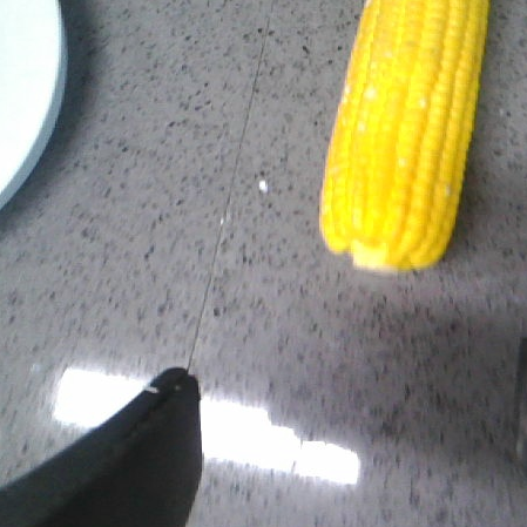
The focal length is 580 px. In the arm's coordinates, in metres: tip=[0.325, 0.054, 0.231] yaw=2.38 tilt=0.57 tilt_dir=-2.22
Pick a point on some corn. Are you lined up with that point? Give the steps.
Corn: pixel (405, 120)
Where the gripper would land: (385, 387)
Error right in the image: about 0.012 m
Error up in the image: about 0.092 m
Image right, in the arm's axes = (cos(yaw), sin(yaw)) = (cos(2.38), sin(2.38)) = (-0.724, 0.690)
Image up, in the arm's axes = (-sin(yaw), cos(yaw)) = (-0.690, -0.724)
Move = error right * image right + error up * image up = 0.012 * (-0.724, 0.690) + 0.092 * (-0.690, -0.724) = (-0.072, -0.058) m
Target = tip + move = (0.325, 0.054) + (-0.072, -0.058) = (0.253, -0.004) m
Length of the move = sqrt((-0.072)^2 + (-0.058)^2) = 0.092 m
Lined up (within 0.02 m)? 0.092 >= 0.02, so no
